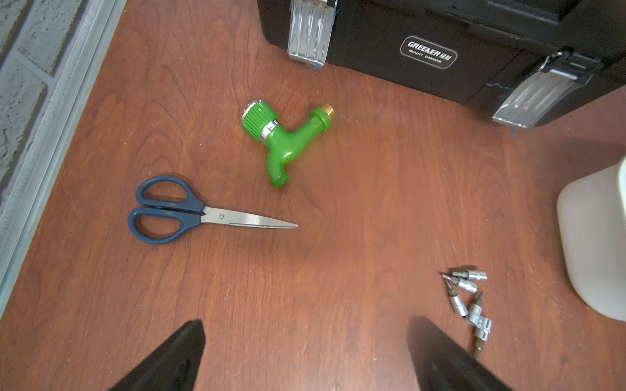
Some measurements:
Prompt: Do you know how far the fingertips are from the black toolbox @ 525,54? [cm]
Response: 30.4

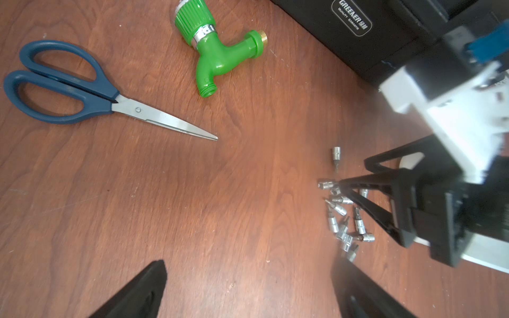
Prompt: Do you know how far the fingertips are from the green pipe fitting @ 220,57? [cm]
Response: 18.5

